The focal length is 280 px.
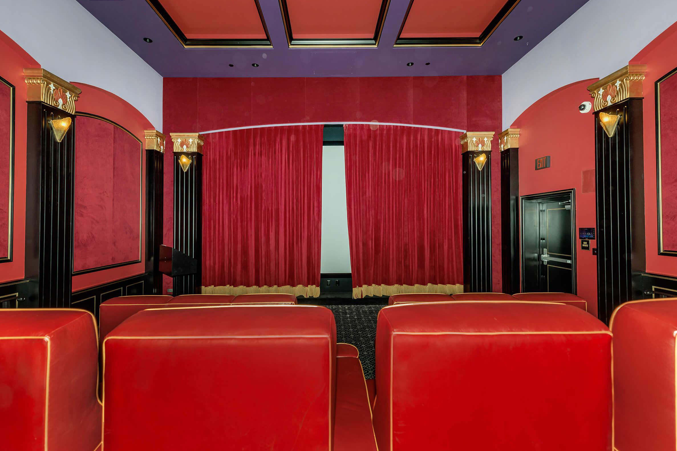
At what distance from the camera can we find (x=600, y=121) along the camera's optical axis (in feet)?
9.85

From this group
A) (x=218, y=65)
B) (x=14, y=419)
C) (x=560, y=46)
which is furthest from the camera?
(x=218, y=65)

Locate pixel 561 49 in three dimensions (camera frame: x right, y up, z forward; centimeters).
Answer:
(287, 226, 358)

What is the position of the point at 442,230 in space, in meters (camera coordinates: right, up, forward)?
(1.86, -0.10, 4.98)

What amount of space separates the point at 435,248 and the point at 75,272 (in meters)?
5.13

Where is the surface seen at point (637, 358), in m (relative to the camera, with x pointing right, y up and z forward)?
(0.86, -0.38, 0.80)

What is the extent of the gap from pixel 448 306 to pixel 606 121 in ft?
11.4

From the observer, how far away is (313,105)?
4.76 metres

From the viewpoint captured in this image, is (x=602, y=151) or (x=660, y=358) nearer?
(x=660, y=358)

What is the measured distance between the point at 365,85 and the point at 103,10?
11.6ft

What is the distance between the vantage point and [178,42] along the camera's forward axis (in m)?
3.78

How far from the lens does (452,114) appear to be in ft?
15.7

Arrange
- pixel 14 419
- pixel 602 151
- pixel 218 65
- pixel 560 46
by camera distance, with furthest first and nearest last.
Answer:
pixel 218 65
pixel 560 46
pixel 602 151
pixel 14 419

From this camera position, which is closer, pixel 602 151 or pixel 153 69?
pixel 602 151

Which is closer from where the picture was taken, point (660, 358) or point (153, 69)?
point (660, 358)

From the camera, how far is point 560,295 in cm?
231

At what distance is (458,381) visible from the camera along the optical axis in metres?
0.79

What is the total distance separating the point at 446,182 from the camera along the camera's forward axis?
4982 mm

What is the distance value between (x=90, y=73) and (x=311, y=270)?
13.1ft

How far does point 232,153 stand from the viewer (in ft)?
16.0

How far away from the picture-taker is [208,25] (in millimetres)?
3653

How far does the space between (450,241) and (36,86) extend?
571 cm

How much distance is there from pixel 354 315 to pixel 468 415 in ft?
11.0
